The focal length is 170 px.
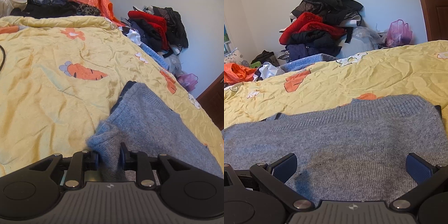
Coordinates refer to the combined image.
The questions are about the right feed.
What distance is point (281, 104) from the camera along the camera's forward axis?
0.391 meters

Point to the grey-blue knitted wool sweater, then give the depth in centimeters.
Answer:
(354,136), 18.3 centimeters

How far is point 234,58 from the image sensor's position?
1941 mm

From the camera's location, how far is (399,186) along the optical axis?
0.117m

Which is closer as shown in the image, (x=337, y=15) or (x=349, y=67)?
(x=349, y=67)

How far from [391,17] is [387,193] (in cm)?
222.1

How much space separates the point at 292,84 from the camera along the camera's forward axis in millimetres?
482

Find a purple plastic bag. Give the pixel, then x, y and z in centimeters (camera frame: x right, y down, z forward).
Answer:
[400, 30], at (68.6, -90.3, 161.2)

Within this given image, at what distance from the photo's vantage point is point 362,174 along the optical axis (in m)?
0.137

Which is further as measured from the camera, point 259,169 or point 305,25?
point 305,25

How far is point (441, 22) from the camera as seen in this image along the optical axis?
5.240ft

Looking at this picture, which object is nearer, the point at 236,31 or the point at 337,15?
the point at 337,15

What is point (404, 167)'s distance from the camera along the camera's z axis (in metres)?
0.134

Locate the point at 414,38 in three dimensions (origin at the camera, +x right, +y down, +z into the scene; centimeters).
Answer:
(99.1, -96.3, 185.9)

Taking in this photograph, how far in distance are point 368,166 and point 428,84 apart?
195 mm

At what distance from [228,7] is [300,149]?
3.060m

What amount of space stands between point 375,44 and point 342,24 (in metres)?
0.410

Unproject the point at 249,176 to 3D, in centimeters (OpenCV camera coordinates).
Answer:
(-4.7, 3.3, 7.7)

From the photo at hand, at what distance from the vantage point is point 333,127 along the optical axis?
0.209m
